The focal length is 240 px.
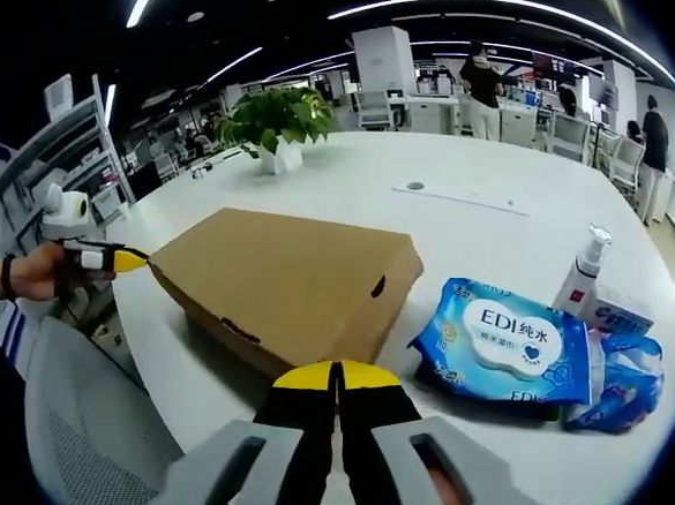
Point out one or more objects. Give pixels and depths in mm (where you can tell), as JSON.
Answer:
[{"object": "pump bottle", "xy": [578, 278]}, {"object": "small white carton", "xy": [623, 317]}, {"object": "grey mesh chair", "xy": [83, 432]}, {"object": "box", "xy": [290, 284], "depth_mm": 180}, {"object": "blue EDI wipes pack", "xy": [510, 341], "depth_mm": 160}]

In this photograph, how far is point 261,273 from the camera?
7.76 inches

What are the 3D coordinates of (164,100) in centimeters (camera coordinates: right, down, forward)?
(-423.6, -374.8, 395.6)

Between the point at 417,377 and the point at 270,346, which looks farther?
the point at 417,377

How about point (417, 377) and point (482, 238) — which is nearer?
point (417, 377)

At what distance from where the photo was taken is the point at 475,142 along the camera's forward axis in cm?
74.4

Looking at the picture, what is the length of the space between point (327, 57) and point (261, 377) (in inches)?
263.11

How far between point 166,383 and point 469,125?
3.158 m

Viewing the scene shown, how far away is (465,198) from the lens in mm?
431

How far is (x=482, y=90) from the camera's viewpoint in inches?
67.58

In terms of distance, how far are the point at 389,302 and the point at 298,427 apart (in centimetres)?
13.3

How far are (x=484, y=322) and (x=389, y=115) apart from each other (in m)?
3.262

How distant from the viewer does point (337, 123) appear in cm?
446.1

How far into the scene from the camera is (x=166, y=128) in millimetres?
4372

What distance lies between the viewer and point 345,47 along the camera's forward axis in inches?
170.92

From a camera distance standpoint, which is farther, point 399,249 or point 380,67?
point 380,67

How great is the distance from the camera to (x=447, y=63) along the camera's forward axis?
163.16 inches

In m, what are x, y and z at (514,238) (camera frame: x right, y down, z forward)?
(0.283, -0.024, 0.316)
